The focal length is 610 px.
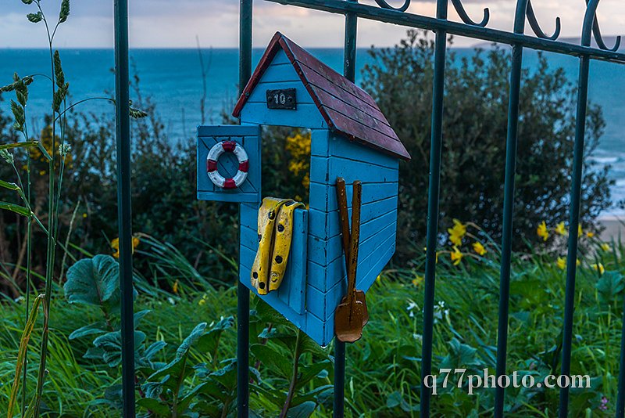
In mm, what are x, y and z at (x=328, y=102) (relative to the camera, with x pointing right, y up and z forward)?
(22, 149, 849)

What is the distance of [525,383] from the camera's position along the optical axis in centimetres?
197

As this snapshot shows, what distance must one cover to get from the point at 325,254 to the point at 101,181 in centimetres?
403

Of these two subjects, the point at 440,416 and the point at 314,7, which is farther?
the point at 440,416

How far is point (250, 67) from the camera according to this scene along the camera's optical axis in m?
1.07

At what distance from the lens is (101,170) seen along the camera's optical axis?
4531 millimetres

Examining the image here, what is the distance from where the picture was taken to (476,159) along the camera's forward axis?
4449 millimetres

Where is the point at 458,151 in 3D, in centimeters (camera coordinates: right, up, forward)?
(108, 42, 447)

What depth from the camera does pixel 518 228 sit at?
470cm

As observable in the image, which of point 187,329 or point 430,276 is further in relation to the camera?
point 187,329

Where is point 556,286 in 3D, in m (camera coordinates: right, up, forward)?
(1.24, -0.39, 3.08)

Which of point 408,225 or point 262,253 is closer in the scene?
point 262,253

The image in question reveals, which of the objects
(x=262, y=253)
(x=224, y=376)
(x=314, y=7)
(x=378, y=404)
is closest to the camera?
(x=262, y=253)

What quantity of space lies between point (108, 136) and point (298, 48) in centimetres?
441

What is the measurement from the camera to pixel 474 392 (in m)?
1.99

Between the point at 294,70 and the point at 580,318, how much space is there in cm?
223

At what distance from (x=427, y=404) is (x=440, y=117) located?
679mm

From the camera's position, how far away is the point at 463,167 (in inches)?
181

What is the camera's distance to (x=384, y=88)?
15.8 ft

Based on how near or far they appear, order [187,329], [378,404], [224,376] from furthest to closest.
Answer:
[187,329] > [378,404] > [224,376]

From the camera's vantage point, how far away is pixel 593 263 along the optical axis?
367 centimetres

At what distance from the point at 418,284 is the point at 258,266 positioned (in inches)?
94.4

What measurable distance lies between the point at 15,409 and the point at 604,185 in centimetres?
479
